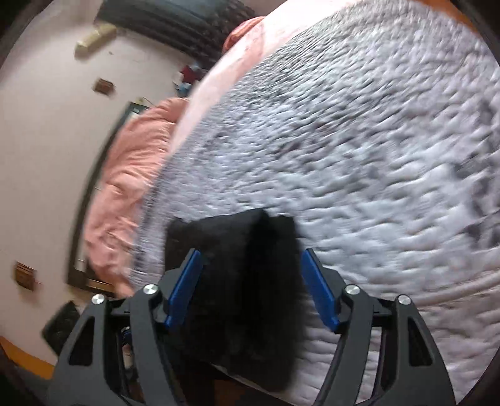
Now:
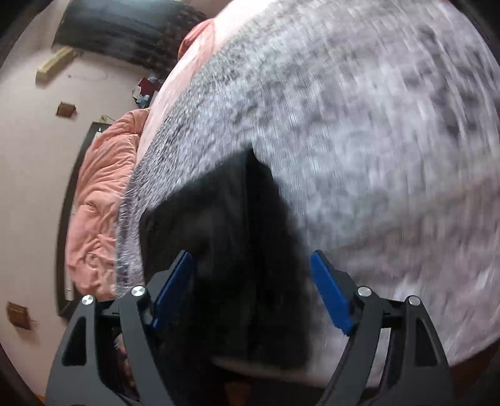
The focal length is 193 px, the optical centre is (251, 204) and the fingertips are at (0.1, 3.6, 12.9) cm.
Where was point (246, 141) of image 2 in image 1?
[284, 179]
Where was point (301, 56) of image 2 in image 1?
[354, 100]
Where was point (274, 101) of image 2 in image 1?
[318, 144]
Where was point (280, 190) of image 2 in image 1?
[301, 239]
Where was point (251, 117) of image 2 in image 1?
[292, 154]
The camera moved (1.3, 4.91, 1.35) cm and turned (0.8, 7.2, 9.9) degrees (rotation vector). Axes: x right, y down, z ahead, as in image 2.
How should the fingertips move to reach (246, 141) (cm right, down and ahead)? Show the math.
Same point in image 1: (284, 179)
Lens distortion: small
Corrected for the turn = (284, 179) rotated by (-0.8, -7.2, -9.9) degrees = (255, 179)
Shift in y = 179 - 141 = 38 px
Pixels from centre = 179 - 204 = -25 px
Depth = (focal length * move down - pixels from centre * move ahead) / shift = (193 * 4.91 - (-25) * 1.35) / 38 = (947.63 - (-33.75)) / 38 = 981.38 / 38 = 25.8 cm
Right of the camera ~ -0.7 cm
Down from the camera ~ -8.8 cm
Offset = (right, down, depth) - fingertips = (-0.7, -8.8, 25.8) - (0.1, 3.6, 12.9) = (-0.8, -12.4, 12.9) cm
Would closing now pinch that exact spot? no
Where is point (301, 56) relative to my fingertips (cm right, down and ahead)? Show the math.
Same point in image 1: (354, 100)
Lens distortion: too large to triangulate
Estimated depth ~ 19.9 cm
Right of the camera ~ 6.9 cm
Down from the camera ~ -20.4 cm
Offset = (right, down, depth) - fingertips = (6.9, -20.4, 19.9) - (0.1, 3.6, 12.9) = (6.8, -24.0, 7.0) cm
Would closing now pinch that exact spot? no
